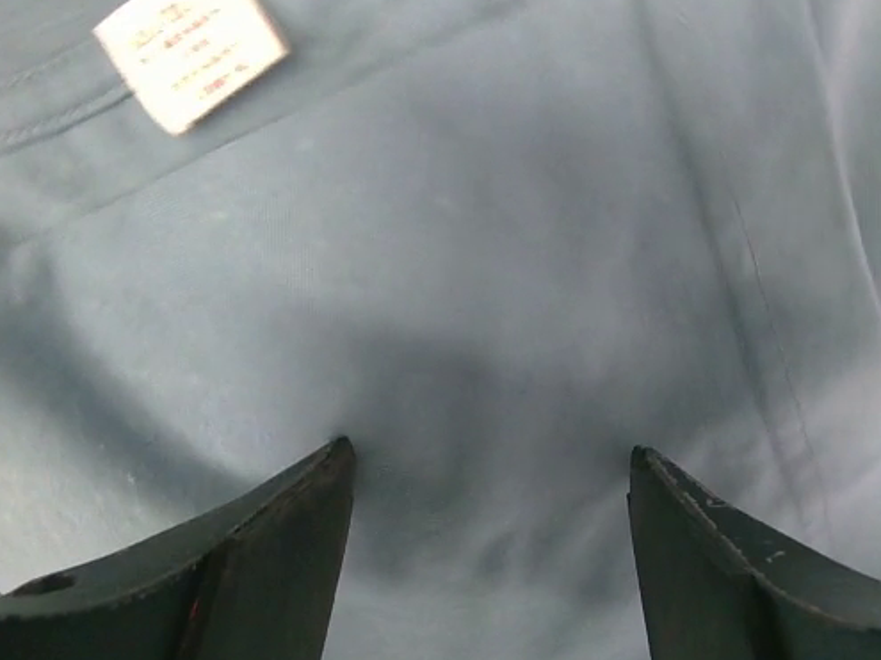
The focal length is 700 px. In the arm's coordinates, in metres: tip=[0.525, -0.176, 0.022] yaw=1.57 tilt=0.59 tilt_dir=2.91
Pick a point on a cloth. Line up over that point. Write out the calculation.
Cloth: at (557, 207)
Going straight down, the gripper lands at: (487, 449)
Gap right in the picture: about 0.014 m
Gap up in the picture: about 0.052 m
Picture right, in the arm's axes = (cos(yaw), sin(yaw)) = (cos(1.57), sin(1.57)) = (0.001, 1.000)
Picture up, in the arm's axes = (-sin(yaw), cos(yaw)) = (-1.000, 0.001)
Move = gap right * picture right + gap up * picture up = 0.014 * (0.001, 1.000) + 0.052 * (-1.000, 0.001) = (-0.052, 0.014) m
New position = tip + move = (0.525, -0.176) + (-0.052, 0.014) = (0.473, -0.162) m
Length of the move = sqrt((-0.052)^2 + 0.014^2) = 0.054 m
Already lined up (within 0.02 m)? 0.054 >= 0.02, so no
